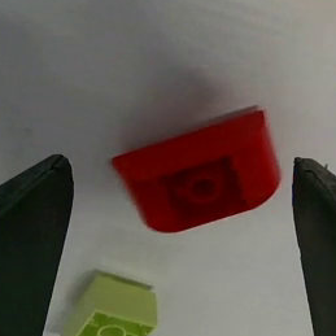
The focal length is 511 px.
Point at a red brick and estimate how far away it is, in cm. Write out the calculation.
Position in the image: (199, 179)
Opposite edges: (134, 200), (272, 150)
Size in the image = sqrt((272 - 134)^2 + (200 - 150)^2) = 147 px
Real size ≈ 5.7 cm
Distance from the camera = focal length * real size / size in the image = 511 * 5.7 / 147 = 19.8 cm
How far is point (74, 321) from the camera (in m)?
0.237
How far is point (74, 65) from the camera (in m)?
0.184
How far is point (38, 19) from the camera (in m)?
0.173
